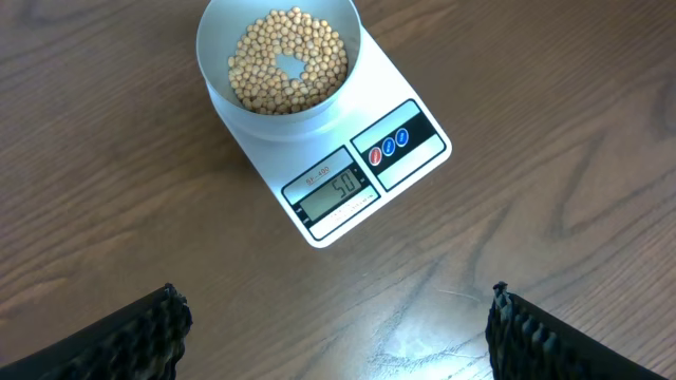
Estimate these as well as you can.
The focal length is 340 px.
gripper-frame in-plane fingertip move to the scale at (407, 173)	Right 58 millimetres / down 46 millimetres
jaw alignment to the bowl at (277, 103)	Left 49 millimetres / up 15 millimetres
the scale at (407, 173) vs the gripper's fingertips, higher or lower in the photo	Higher
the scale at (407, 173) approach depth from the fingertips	204 millimetres
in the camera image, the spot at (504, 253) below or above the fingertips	Above
